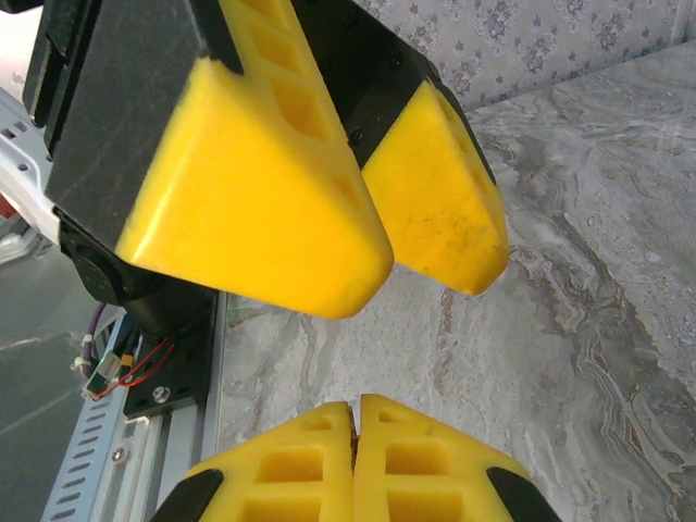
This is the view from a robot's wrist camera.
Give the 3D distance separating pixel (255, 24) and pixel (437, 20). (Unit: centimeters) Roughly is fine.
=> 61 centimeters.
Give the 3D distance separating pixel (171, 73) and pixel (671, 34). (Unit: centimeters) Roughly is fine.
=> 85 centimeters.
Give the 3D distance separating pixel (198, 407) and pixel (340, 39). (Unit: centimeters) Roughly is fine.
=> 31 centimeters.
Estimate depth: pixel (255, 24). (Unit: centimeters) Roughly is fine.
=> 7 centimeters.
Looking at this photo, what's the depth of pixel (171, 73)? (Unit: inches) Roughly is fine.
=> 2 inches.
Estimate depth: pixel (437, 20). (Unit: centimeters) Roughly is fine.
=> 58 centimeters.
